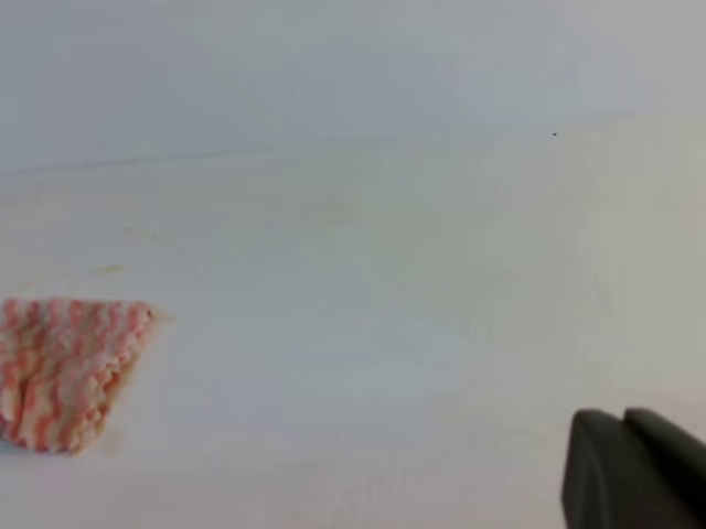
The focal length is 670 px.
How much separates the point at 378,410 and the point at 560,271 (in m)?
0.16

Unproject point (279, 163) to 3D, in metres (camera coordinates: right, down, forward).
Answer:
(-0.047, -0.093, 0.518)

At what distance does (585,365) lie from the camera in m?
0.35

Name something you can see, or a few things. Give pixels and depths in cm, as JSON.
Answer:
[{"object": "large flat white tabletop", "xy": [419, 330], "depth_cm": 37.3}, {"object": "plain matt white wall", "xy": [330, 66], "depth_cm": 51.6}]

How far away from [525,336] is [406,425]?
0.303 feet

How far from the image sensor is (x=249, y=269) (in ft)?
1.37

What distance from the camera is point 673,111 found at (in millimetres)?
562

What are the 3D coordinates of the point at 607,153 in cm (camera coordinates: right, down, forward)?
(20.3, -10.0, 51.5)

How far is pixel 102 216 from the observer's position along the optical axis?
46.4 cm

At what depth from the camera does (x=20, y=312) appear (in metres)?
0.38

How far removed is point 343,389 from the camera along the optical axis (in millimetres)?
340

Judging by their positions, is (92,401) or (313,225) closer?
(92,401)

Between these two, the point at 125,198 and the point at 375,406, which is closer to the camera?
the point at 375,406

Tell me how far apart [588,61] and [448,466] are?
374 mm

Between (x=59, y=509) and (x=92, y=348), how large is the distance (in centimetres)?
8.6

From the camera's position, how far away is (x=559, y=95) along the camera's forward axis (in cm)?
54.6

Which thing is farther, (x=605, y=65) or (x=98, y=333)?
(x=605, y=65)

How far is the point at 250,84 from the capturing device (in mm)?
516
